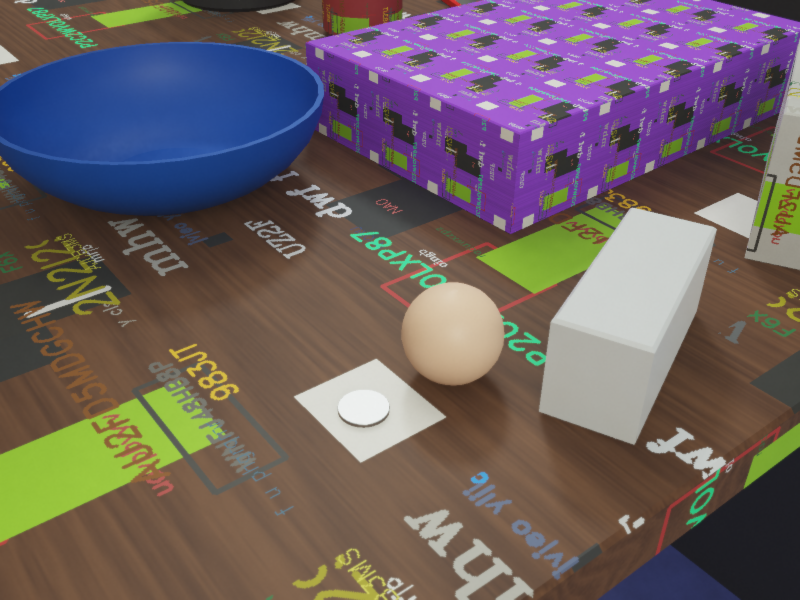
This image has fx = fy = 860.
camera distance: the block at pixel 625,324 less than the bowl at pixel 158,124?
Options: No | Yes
Yes
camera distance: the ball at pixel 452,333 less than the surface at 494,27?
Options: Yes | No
Yes
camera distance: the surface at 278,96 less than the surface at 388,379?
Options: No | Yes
No
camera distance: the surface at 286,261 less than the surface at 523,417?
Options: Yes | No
No
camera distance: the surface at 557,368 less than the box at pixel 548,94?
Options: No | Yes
Yes
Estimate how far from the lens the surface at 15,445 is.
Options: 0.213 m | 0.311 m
0.311 m
